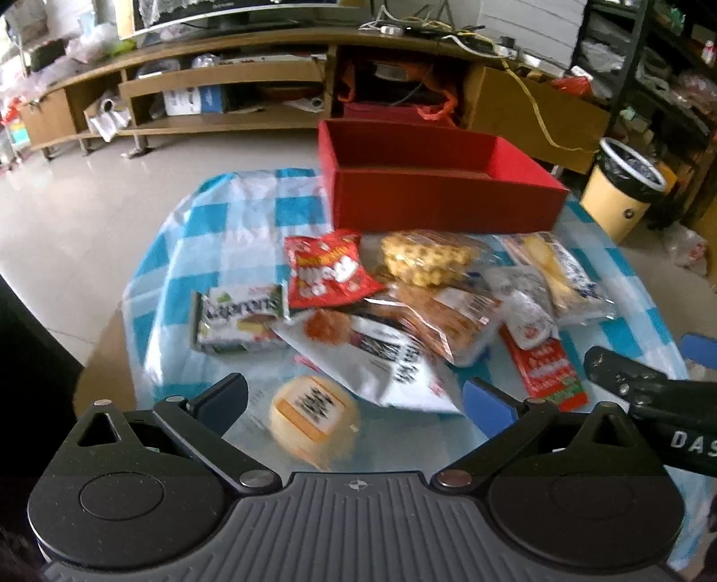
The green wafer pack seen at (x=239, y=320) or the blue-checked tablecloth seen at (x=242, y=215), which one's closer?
The green wafer pack

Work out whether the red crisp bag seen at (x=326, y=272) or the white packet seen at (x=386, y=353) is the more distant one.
The red crisp bag

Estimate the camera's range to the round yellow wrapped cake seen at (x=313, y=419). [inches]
7.5 inches

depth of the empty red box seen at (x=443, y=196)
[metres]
0.319 metres

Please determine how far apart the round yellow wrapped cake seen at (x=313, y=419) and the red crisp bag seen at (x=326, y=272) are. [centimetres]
13.8 centimetres

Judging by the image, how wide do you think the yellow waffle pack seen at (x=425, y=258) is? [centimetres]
7.7 centimetres

